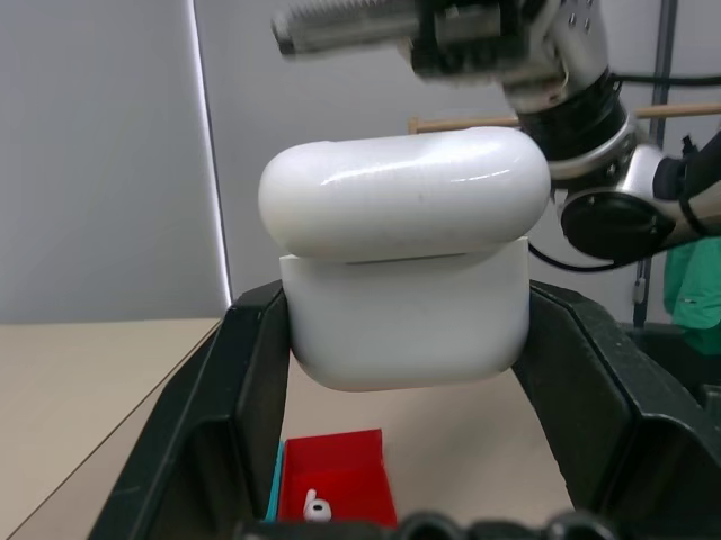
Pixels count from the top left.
the white case at (406,263) observed depth (metres) ... 0.084
direct distance the white case at (406,263)–the point at (659,187) (metres) ... 0.265
distance from camera to the point at (110,426) (metres) ... 0.444
